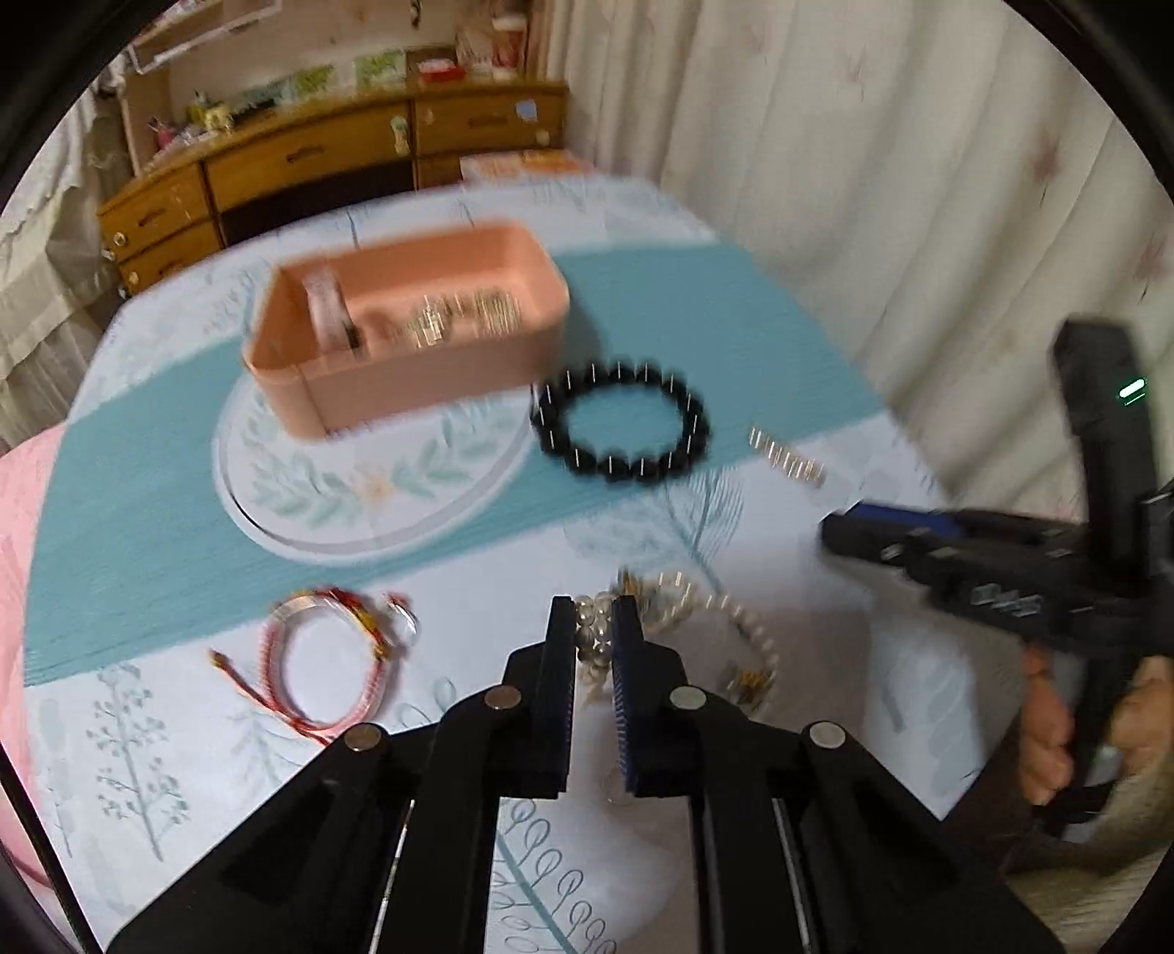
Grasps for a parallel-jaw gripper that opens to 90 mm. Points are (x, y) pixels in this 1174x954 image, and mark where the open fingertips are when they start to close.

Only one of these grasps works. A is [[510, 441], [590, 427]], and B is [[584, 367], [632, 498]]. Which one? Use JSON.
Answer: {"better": "A", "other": "blocked"}

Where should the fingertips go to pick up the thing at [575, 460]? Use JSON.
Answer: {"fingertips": [[593, 517], [634, 433]]}

